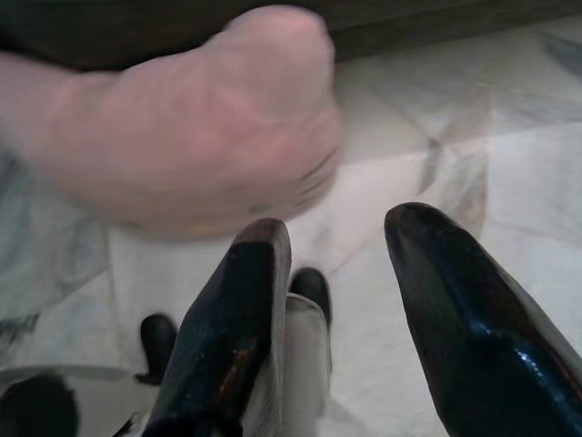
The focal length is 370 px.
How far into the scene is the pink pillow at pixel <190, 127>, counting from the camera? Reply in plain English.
The range from the camera to the pink pillow at pixel <190, 127> is 15.4 inches.
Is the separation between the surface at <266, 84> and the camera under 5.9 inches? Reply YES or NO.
NO
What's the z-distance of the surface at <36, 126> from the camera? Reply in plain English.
In camera coordinates, the surface at <36, 126> has a depth of 16.4 inches.
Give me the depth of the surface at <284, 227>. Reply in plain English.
In camera coordinates, the surface at <284, 227> has a depth of 3.9 inches.
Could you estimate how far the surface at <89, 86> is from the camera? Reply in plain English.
In this image, the depth of the surface at <89, 86> is roughly 14.7 inches.
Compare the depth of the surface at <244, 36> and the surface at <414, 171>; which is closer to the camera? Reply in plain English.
Out of the surface at <244, 36> and the surface at <414, 171>, closest to the camera is the surface at <244, 36>.
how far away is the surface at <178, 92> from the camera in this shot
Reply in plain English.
The surface at <178, 92> is at a depth of 14.5 inches.
